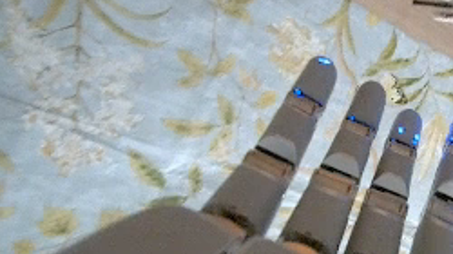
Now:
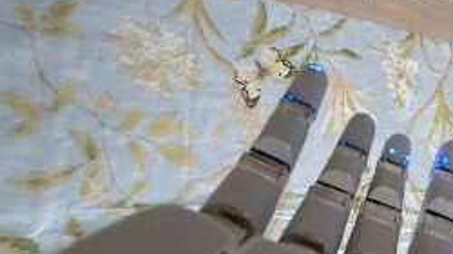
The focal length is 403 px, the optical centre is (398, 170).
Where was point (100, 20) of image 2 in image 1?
[268, 14]
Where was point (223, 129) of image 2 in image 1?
[332, 132]
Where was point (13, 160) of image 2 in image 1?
[171, 106]
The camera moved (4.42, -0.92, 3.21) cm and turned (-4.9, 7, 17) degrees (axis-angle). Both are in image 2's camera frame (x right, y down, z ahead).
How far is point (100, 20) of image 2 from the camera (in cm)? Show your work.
Same point in image 1: (268, 14)
Lens distortion: small, but non-square pixels can throw off triangulation
Depth ≈ 41.9 cm
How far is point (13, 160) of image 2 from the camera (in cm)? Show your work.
Same point in image 1: (171, 106)
Lens distortion: small, but non-square pixels can throw off triangulation
Depth ≈ 38.2 cm
